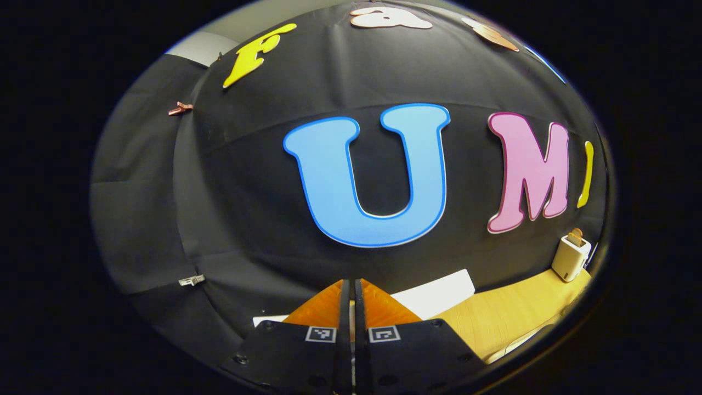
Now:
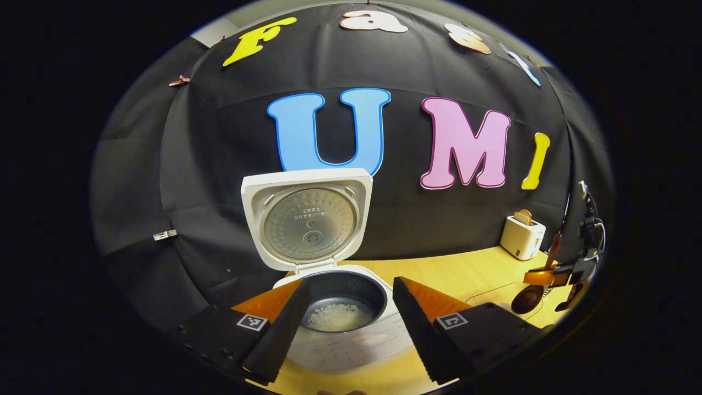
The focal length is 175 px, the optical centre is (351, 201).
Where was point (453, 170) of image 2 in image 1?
[524, 207]
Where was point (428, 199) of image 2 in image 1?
[492, 242]
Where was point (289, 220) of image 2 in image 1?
hidden
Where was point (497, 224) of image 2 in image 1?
[551, 247]
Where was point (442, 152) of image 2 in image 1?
[513, 186]
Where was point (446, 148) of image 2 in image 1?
[517, 181]
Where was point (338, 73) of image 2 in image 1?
[370, 86]
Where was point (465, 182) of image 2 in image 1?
[533, 217]
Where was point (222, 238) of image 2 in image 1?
[255, 284]
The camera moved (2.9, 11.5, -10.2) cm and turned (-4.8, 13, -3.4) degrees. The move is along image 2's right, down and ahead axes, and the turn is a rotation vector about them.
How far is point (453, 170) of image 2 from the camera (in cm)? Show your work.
Same point in image 1: (524, 207)
Lens distortion: too large to triangulate
Depth ≈ 45.7 cm
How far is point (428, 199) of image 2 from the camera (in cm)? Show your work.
Same point in image 1: (492, 242)
Lens distortion: too large to triangulate
Depth ≈ 50.6 cm
